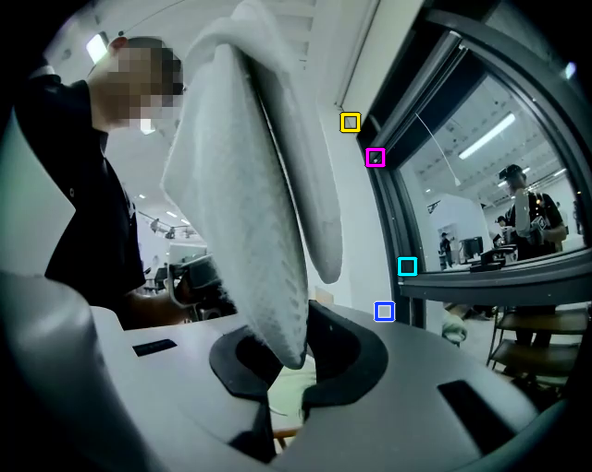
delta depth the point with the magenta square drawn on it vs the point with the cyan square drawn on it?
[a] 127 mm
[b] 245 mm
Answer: a
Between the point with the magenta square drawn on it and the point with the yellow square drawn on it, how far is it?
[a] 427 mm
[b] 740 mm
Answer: a
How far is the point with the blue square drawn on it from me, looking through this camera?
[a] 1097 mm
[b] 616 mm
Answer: b
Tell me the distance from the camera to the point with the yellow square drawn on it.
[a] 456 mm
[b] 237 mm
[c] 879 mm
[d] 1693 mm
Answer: c
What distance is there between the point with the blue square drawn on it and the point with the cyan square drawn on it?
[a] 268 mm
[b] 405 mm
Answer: a
